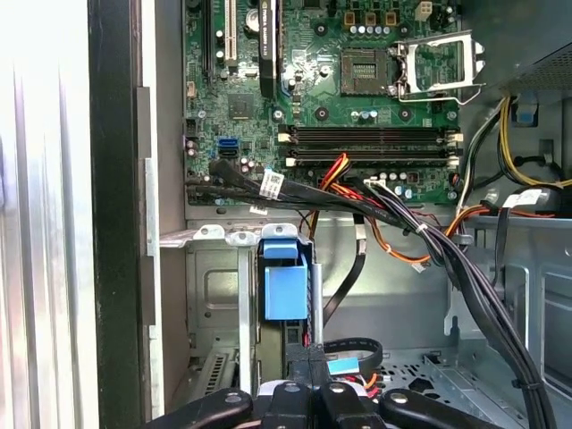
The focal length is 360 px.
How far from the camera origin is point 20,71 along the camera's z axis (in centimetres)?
31.3

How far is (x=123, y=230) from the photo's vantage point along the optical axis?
0.153m

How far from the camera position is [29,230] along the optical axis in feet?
1.049

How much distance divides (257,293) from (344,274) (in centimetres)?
17.3

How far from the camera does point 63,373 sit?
0.325 meters

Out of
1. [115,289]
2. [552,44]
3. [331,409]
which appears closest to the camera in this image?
[331,409]

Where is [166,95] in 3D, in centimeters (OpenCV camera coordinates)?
(-8.7, -9.1, 26.1)

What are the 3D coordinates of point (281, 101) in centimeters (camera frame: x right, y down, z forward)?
(-0.2, -10.3, 31.1)

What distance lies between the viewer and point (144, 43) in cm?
15.8

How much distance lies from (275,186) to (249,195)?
0.073 ft

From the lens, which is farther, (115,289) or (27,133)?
(27,133)

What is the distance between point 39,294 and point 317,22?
0.352 meters

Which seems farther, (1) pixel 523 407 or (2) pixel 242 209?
(2) pixel 242 209

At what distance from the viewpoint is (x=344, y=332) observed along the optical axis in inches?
13.28

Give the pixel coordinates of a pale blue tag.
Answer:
[345, 365]

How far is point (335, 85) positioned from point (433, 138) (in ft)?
0.322

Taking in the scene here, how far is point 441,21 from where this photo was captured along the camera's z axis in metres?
0.314

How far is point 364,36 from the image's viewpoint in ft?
1.023
